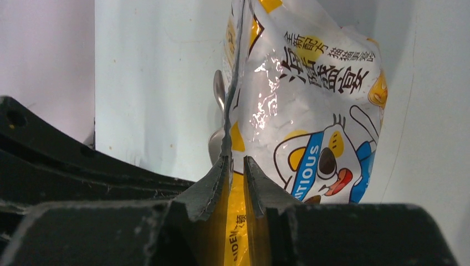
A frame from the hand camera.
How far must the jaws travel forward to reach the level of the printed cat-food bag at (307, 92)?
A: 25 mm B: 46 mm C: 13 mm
B
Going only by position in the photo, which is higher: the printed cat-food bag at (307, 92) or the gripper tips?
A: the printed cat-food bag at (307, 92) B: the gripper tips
A
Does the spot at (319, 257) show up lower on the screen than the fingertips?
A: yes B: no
A
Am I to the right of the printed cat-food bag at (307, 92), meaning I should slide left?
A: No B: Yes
A
